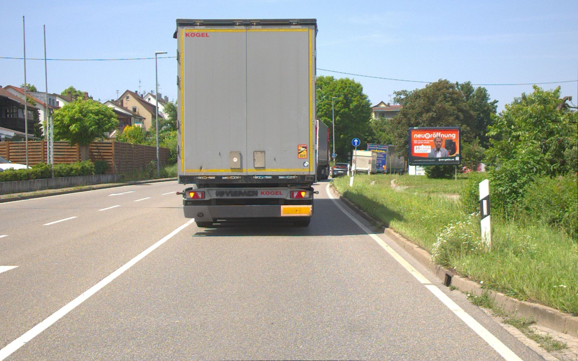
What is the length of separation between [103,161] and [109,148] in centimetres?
366

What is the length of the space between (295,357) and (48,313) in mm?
3070

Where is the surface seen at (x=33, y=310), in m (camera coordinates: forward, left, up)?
(10.08, 2.48, -1.30)

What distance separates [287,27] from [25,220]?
8.57m

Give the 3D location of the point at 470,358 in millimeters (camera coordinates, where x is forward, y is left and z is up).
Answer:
(7847, -1398, -1371)

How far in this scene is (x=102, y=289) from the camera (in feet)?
38.3

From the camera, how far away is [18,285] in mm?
12062

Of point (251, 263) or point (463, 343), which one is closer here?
point (463, 343)

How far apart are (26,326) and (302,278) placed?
4392 millimetres

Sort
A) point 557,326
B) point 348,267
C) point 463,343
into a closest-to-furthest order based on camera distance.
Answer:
point 463,343, point 557,326, point 348,267

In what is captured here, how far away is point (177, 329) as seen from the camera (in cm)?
901

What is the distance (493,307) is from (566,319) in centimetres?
145

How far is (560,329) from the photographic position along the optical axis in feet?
29.6

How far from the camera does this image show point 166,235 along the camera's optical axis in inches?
757

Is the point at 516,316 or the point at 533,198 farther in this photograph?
the point at 533,198

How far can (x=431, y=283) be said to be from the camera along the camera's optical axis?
486 inches

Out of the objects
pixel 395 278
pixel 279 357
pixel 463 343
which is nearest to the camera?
pixel 279 357

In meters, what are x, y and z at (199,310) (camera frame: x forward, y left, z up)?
(10.24, 0.87, -1.32)

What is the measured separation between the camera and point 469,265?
12.0 meters

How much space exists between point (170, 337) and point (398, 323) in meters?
2.15

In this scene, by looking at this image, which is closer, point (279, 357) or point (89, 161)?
point (279, 357)

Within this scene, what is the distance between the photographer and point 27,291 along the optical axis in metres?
11.4

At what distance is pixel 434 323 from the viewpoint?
9488mm
